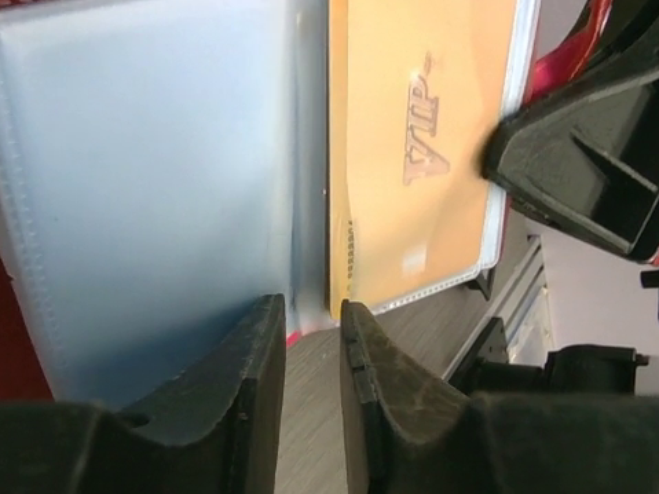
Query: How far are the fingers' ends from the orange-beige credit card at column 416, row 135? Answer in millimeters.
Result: 50 millimeters from the fingertips.
